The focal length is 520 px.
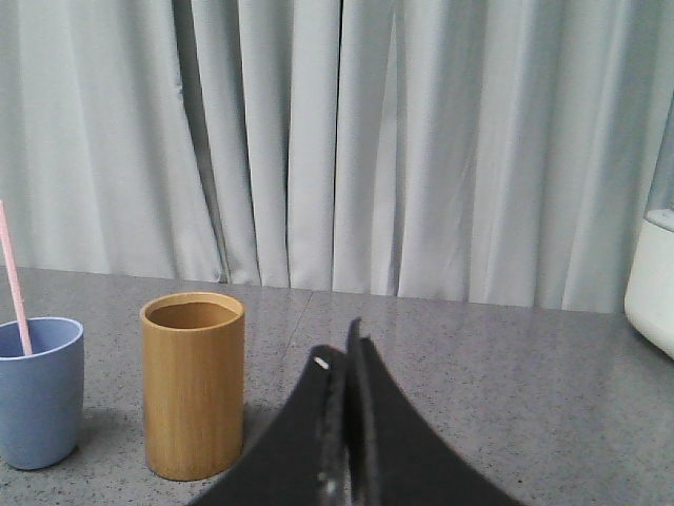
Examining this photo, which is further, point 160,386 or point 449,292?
point 449,292

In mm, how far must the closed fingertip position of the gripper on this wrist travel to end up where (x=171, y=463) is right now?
353

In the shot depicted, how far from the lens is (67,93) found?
32.77 inches

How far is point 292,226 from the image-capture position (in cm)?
84.1

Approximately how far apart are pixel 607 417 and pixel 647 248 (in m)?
0.272

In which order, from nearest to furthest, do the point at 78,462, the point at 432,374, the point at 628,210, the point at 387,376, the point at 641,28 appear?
the point at 387,376 < the point at 78,462 < the point at 432,374 < the point at 641,28 < the point at 628,210

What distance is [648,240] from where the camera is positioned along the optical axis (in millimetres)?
691

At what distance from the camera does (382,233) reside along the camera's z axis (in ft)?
2.747

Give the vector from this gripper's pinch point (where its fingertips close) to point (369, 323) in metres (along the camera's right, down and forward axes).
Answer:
(0.047, 0.084, 0.617)

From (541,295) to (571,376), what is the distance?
0.767 feet

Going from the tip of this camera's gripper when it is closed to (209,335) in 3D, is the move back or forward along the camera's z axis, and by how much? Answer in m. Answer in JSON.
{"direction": "forward", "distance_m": 0.274}

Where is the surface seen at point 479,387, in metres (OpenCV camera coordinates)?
(0.161, 0.161, 0.575)

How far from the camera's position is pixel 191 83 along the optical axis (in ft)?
2.612

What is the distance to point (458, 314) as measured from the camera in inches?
30.62

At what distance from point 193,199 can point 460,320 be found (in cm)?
45.4

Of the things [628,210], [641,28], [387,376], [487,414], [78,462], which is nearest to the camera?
[387,376]

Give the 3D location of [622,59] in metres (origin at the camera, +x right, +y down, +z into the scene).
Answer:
(0.393, -0.246, 0.710)

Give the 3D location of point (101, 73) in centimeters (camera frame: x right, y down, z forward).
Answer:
(-35.6, -25.7, 80.2)

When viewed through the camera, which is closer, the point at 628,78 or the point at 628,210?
the point at 628,78

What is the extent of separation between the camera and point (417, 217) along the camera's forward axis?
0.807 m

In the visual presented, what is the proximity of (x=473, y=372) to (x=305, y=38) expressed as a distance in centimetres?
51.1

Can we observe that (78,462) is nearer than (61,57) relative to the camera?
Yes

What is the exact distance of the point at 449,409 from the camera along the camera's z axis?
53.0 cm

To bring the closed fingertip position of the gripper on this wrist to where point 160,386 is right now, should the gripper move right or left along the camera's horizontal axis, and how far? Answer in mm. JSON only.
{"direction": "left", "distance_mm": 135}

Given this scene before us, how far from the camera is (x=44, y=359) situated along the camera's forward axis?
0.393m

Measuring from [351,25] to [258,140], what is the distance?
0.704 feet

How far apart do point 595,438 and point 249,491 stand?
1.721 feet
